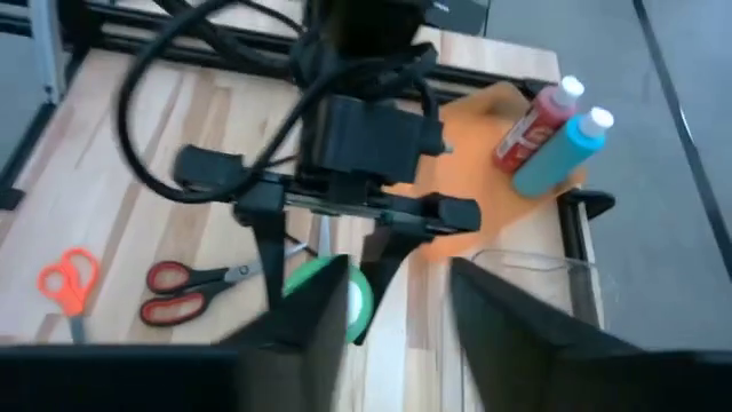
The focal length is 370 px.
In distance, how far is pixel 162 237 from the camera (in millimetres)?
455

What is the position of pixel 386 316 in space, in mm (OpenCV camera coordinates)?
(23, 133, 455)

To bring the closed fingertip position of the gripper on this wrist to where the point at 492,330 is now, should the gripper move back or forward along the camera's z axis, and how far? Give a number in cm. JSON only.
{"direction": "back", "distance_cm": 3.4}

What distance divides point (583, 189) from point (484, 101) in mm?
197

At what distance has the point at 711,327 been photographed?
146.8cm

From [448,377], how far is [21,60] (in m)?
0.733

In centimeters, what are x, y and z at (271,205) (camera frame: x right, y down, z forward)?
(-5.2, -0.1, 20.2)

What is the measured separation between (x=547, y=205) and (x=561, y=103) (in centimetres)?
17.5

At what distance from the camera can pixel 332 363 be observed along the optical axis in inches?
3.11

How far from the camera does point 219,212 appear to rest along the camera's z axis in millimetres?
479

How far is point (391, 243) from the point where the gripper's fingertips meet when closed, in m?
0.114

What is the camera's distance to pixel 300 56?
22.6 centimetres

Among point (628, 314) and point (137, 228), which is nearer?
point (137, 228)

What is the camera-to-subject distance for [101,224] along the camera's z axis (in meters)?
0.449

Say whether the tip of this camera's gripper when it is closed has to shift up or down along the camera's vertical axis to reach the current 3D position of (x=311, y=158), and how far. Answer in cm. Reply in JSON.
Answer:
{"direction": "up", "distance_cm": 4.5}

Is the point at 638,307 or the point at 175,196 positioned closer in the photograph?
the point at 175,196

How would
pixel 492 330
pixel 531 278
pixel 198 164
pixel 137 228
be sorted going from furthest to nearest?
pixel 531 278 > pixel 137 228 > pixel 198 164 > pixel 492 330

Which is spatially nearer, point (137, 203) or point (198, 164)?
point (198, 164)

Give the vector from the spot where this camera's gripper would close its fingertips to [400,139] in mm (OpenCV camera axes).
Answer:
(5, -50, 62)

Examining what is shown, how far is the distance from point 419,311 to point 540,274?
185 mm

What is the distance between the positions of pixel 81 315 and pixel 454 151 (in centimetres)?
51.7

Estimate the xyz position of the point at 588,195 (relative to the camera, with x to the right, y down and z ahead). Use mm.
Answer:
(325, -18, 542)

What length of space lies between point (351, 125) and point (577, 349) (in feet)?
0.433

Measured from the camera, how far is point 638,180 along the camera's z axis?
5.753 feet

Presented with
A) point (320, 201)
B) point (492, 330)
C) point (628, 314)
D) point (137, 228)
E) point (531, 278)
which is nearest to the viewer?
point (492, 330)

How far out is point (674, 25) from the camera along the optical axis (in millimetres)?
2357

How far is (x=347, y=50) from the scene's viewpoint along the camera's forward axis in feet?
0.644
